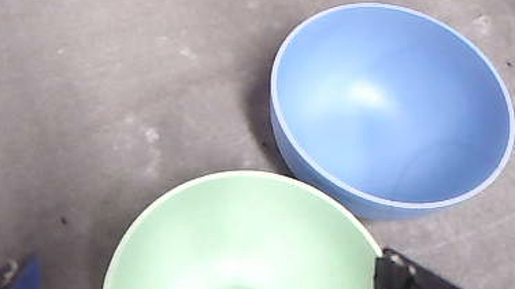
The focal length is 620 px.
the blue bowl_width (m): 0.146
